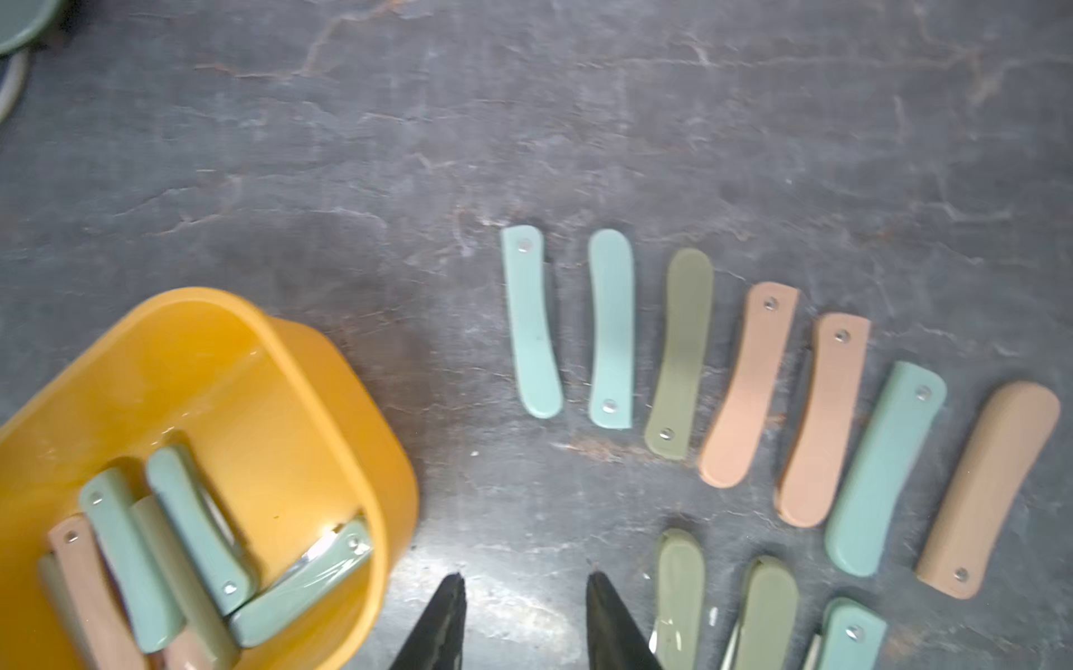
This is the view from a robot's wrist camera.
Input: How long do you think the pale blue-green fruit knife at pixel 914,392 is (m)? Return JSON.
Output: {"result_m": 0.099}
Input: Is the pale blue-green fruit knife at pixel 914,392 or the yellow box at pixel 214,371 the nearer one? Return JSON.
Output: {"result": "pale blue-green fruit knife"}
